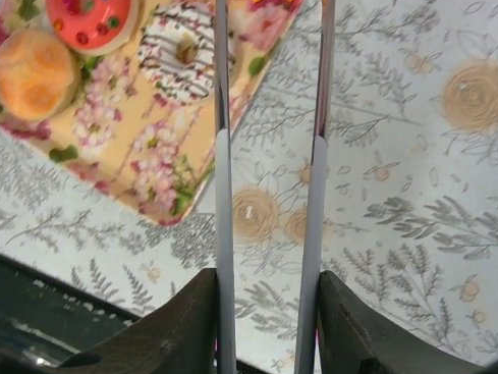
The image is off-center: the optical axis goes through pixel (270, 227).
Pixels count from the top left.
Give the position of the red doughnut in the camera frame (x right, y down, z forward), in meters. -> (-0.122, -0.137, 0.301)
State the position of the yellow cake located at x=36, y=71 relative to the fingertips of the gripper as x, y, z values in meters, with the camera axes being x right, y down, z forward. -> (-0.165, -0.128, 0.160)
